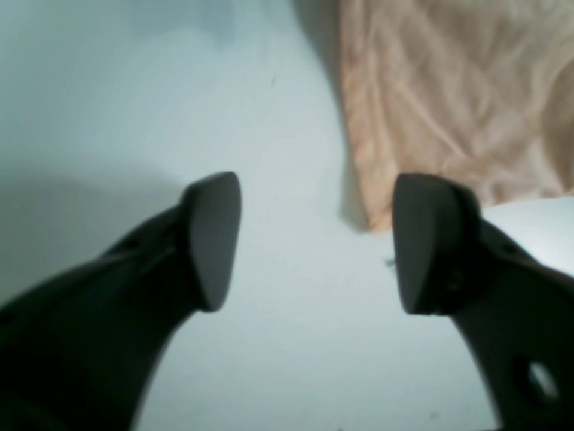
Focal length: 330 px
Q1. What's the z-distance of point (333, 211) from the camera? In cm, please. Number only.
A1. 17

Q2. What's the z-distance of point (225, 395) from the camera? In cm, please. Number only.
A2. 16

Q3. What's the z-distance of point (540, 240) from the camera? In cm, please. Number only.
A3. 18

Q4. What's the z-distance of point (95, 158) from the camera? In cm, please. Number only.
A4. 17

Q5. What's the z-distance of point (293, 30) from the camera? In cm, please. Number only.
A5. 18

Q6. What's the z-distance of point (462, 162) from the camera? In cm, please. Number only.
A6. 18

